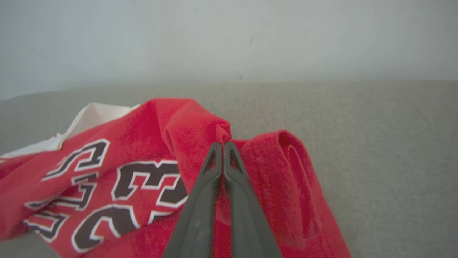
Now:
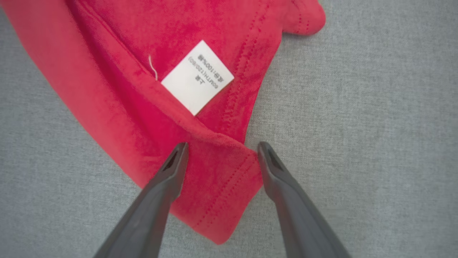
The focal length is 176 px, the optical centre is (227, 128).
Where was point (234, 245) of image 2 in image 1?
out of view
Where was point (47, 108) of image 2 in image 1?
out of view
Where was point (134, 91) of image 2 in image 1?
out of view
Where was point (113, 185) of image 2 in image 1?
out of view
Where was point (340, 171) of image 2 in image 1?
out of view
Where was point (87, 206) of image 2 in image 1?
out of view
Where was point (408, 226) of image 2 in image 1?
out of view
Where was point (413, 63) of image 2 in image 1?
out of view
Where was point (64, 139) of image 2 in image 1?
out of view
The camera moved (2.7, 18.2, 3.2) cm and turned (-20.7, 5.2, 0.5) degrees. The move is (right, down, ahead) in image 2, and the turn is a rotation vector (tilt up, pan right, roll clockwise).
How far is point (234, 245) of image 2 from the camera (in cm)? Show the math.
In image 1: out of view, so can't triangulate
Depth ≈ 10.9 cm
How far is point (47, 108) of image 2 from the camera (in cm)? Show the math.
In image 1: out of view, so can't triangulate
Depth ≈ 11.8 cm
